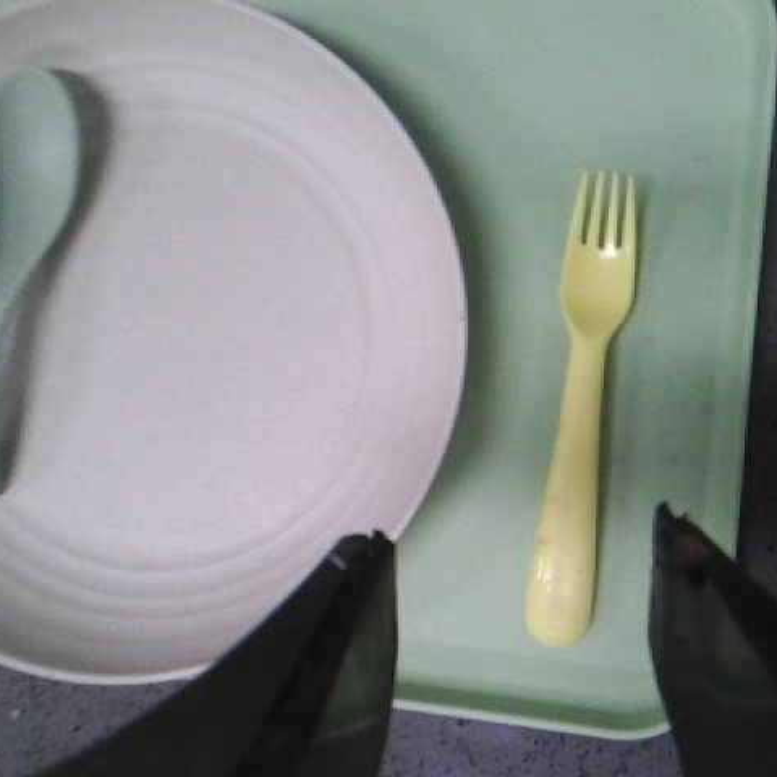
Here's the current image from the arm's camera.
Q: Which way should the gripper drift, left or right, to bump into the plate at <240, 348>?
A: Left
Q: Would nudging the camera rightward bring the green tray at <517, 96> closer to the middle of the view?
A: Yes
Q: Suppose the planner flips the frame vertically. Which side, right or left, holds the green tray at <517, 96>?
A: Right
